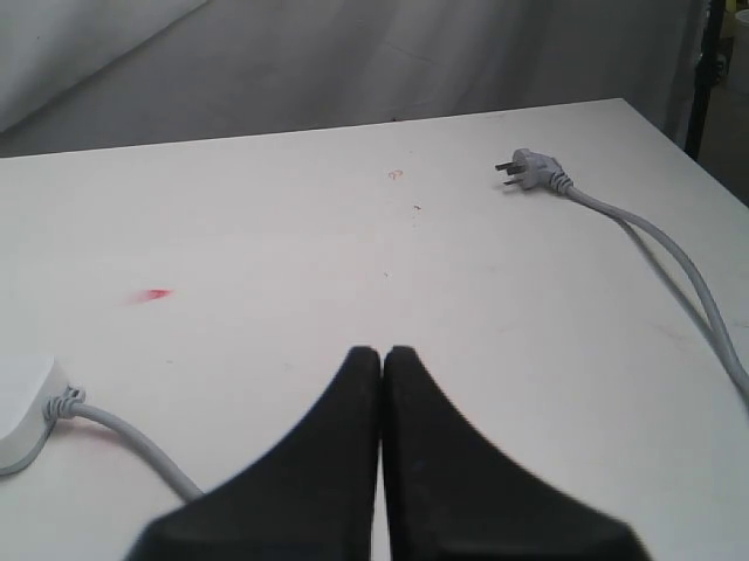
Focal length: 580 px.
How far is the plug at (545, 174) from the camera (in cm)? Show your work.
Physical size ≈ 5.9 cm
Opposite edges: (504, 163), (571, 181)
Size in the image = √((571 − 504)² + (181 − 163)²) = 69 px
Depth = focal length × physical size ÷ size in the image = 580 × 5.9 ÷ 69 = 49.6 cm
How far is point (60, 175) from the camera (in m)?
0.618
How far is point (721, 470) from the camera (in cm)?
28.6
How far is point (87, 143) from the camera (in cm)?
93.4
